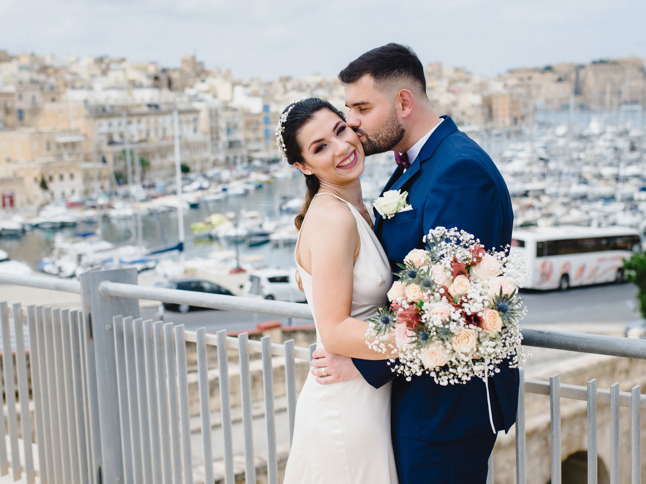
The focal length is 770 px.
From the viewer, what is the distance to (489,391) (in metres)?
1.70

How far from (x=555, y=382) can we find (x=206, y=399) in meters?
1.11

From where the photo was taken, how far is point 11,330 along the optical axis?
10.3 feet

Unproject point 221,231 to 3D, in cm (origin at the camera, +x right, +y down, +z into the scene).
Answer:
(-805, -81, 6109)

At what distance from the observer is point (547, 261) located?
34095 mm

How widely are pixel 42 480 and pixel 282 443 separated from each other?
7.39 meters

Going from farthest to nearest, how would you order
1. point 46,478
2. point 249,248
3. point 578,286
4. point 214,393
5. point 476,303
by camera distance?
point 249,248 → point 578,286 → point 214,393 → point 46,478 → point 476,303

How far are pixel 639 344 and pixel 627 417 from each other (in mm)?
13730

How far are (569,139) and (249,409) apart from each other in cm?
7040

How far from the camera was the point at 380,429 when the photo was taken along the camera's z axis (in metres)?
1.77

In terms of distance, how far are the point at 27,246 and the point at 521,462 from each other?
65316 mm

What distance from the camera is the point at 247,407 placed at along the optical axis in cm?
230

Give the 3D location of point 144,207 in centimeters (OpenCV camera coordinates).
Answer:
(-1666, -327, 7152)

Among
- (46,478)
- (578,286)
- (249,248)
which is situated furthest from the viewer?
(249,248)

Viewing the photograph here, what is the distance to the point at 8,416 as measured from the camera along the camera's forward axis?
123 inches

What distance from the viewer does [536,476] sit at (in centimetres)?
1440

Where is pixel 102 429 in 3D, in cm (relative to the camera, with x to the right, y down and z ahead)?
(-79, 68, 277)

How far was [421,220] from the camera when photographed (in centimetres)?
166

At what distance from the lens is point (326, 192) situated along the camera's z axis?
5.93ft

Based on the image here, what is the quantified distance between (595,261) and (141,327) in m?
34.8

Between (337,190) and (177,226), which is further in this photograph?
(177,226)

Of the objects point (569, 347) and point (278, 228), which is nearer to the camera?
point (569, 347)
